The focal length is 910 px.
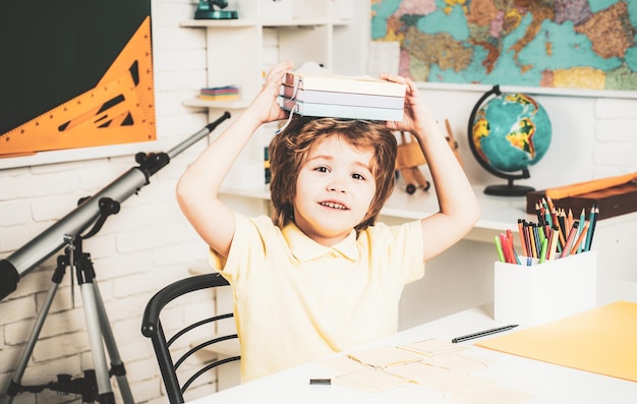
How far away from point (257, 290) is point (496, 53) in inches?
62.2

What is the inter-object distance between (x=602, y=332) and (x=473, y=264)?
113cm

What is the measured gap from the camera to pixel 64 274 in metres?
2.53

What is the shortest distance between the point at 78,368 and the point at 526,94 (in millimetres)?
1613

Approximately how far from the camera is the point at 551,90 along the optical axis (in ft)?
8.95

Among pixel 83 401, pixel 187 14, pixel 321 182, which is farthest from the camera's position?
pixel 187 14

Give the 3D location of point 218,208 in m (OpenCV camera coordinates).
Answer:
(-0.17, 0.01, 1.49)

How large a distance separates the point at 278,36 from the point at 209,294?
3.13ft

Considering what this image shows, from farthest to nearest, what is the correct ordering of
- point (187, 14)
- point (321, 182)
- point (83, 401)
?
point (187, 14)
point (83, 401)
point (321, 182)

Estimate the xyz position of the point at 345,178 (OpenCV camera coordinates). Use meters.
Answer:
(0.05, -0.04, 1.54)

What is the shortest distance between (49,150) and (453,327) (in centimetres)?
153

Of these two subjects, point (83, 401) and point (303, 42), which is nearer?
point (83, 401)

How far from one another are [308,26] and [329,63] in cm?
16

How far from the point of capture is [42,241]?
7.81ft

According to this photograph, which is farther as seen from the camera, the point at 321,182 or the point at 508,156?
the point at 508,156

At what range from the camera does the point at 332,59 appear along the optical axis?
10.5ft

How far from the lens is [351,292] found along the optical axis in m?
1.58

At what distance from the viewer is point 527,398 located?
1.17 m

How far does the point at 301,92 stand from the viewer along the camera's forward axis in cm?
144

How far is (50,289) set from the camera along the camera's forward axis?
248cm

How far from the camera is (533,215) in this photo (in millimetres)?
2359

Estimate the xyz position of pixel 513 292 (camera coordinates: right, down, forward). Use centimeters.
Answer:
(33, 15, 154)

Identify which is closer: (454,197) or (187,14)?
(454,197)
